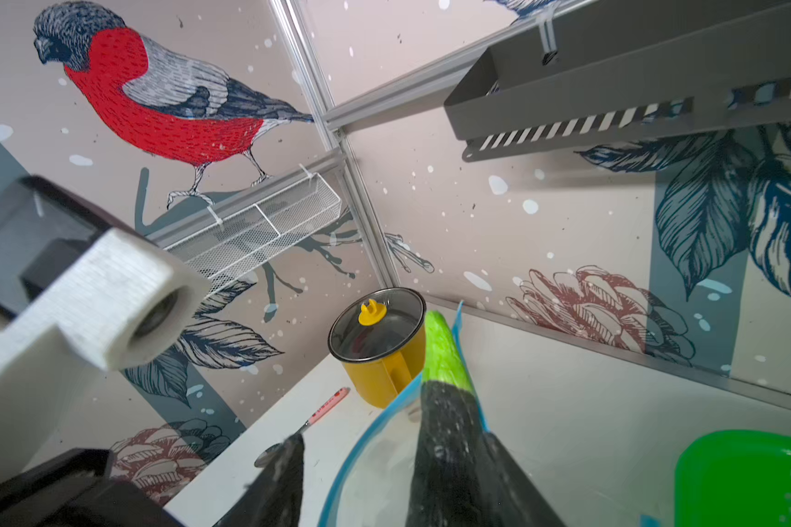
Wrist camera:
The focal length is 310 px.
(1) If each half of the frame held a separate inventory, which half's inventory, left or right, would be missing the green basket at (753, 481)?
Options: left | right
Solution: left
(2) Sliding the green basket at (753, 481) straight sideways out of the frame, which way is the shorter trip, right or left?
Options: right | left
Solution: right
